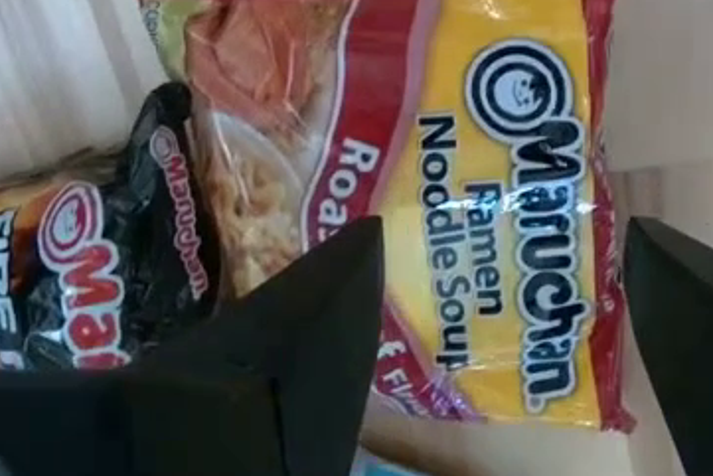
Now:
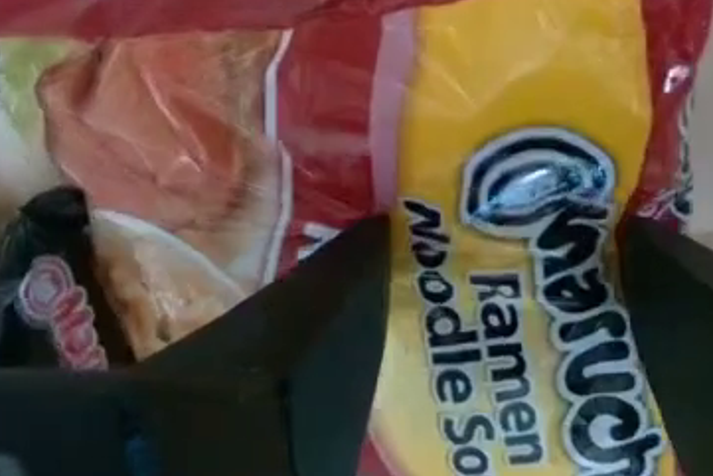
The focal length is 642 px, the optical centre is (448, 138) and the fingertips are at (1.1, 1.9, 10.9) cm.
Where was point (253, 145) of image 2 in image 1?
[325, 68]
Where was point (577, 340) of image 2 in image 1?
[532, 228]
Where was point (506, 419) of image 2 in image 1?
[479, 278]
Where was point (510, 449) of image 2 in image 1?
[480, 301]
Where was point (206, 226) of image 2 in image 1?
[284, 127]
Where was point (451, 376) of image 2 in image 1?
[443, 251]
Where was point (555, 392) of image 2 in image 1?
[514, 262]
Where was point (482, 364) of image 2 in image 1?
[465, 242]
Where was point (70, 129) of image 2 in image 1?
[202, 55]
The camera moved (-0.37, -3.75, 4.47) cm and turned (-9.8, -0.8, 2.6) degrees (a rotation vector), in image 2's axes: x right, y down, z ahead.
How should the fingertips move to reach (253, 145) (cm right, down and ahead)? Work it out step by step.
Match in image 1: (325, 68)
Lens distortion: small
With the camera's turn undone = (325, 68) rotated by (9.8, 0.8, -2.6) degrees = (325, -40)
Parallax in y = -40 - 145 = -185 px
Pixels from centre = -40 - 138 = -178 px
Depth = (focal length · move down - pixels from centre · move ahead) / parallax = (642 · (-3.75) - (-178) · 4.47) / (-185) = (-2407.5 - (-795.66)) / (-185) = -1611.84 / (-185) = 8.7 cm
Right of the camera = (x - centre x) · depth / focal length = (253 - 448) · 8.7 / 642 = -2.6 cm
Down from the camera = (y - centre y) · depth / focal length = (145 - 138) · 8.7 / 642 = 0.1 cm
Offset = (right, down, depth) - fingertips = (-2.6, 0.1, 8.7) - (1.1, 1.9, 10.9) = (-3.7, -1.8, -2.2) cm
Between the fingers? no
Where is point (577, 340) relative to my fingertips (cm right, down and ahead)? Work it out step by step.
Match in image 1: (532, 228)
Lens distortion: small
With the camera's turn undone = (532, 228) rotated by (9.8, 0.8, -2.6) degrees = (542, 114)
Parallax in y = 114 - 340 = -226 px
Pixels from centre = 114 - 138 = -24 px
Depth = (focal length · move down - pixels from centre · move ahead) / parallax = (642 · (-3.75) - (-24) · 4.47) / (-226) = (-2407.5 - (-107.28)) / (-226) = -2300.22 / (-226) = 10.2 cm
Right of the camera = (x - centre x) · depth / focal length = (577 - 448) · 10.2 / 642 = 2.0 cm
Down from the camera = (y - centre y) · depth / focal length = (340 - 138) · 10.2 / 642 = 3.2 cm
Offset = (right, down, depth) - fingertips = (2.0, 3.2, 10.2) - (1.1, 1.9, 10.9) = (0.9, 1.3, -0.7) cm
Between the fingers? maybe
